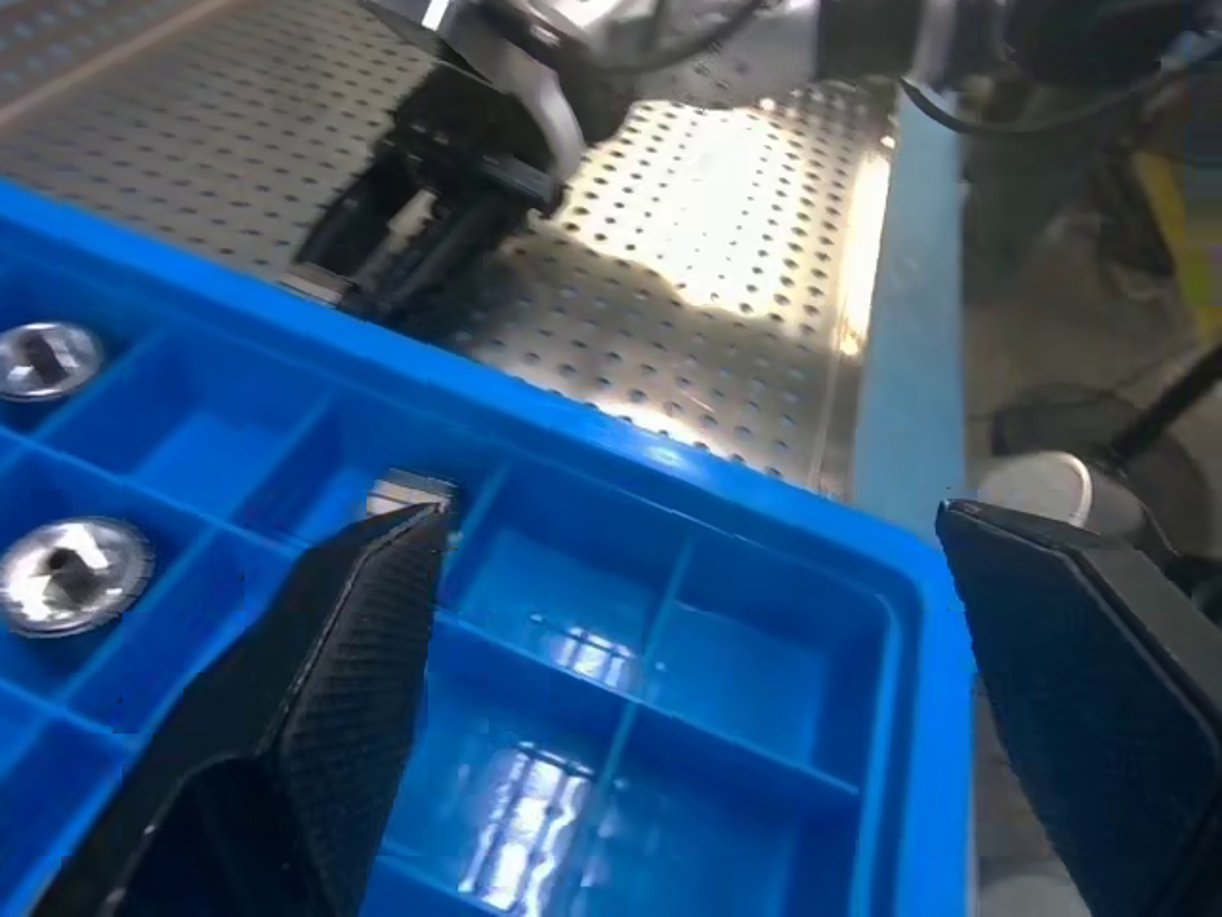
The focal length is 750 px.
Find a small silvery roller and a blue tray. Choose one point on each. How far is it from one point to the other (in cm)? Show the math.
Small silvery roller: at (73, 574), depth ≈ 17.9 cm
Blue tray: at (701, 669), depth ≈ 20.7 cm
Difference across the image ≈ 15.8 cm
Depth difference = 20.7 − 17.9 = 2.8 cm
Straight-line distance = √(difference across the image² + depth difference²) = √(15.8² + 2.8²) = 16.0 cm
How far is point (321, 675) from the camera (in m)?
0.066
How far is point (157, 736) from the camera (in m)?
0.060
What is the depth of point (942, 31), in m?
0.269
